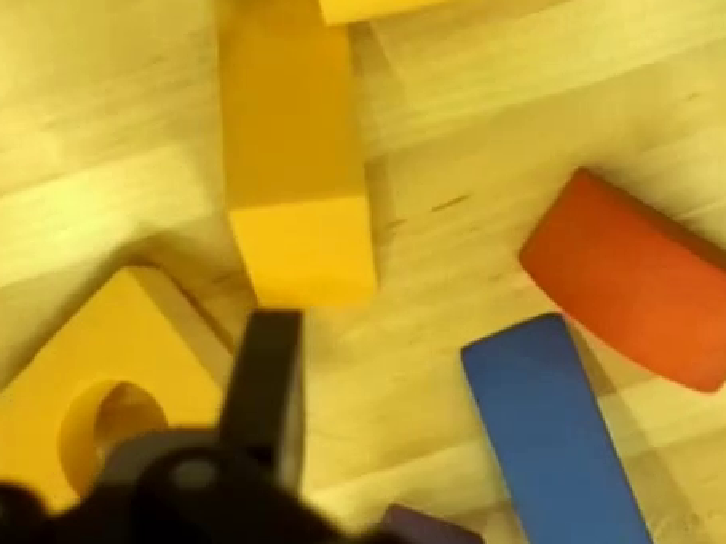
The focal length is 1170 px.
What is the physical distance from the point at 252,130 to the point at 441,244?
0.266 ft

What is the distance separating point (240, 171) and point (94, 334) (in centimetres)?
7.4

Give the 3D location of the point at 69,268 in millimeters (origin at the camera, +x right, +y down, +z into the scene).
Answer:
(-90, -1, 366)

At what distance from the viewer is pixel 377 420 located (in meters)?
0.390

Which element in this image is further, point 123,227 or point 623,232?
point 123,227

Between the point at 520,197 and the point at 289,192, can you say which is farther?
the point at 520,197

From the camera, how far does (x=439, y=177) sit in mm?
359

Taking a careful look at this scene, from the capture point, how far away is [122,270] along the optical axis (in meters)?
0.346

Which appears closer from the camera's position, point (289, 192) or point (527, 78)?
point (289, 192)

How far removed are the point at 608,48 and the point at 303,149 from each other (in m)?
0.101

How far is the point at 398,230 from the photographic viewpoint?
0.365 metres

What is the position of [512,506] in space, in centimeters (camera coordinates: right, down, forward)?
(5.2, 8.1, 40.5)

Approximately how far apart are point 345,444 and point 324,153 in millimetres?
121

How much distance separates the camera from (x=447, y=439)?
15.51 inches

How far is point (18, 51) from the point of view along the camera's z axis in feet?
1.116

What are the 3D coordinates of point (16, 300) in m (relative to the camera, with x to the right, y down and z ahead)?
(-0.107, 0.009, 0.369)

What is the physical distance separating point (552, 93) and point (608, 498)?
0.129 metres

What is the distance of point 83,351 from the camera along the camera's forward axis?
0.350 meters

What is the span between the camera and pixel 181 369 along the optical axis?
33.9 centimetres

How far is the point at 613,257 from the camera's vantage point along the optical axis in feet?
1.110

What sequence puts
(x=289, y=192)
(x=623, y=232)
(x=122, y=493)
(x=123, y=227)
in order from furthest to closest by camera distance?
(x=123, y=227) → (x=623, y=232) → (x=289, y=192) → (x=122, y=493)

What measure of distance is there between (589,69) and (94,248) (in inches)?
6.32

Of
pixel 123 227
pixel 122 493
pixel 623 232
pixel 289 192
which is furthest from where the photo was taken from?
pixel 123 227
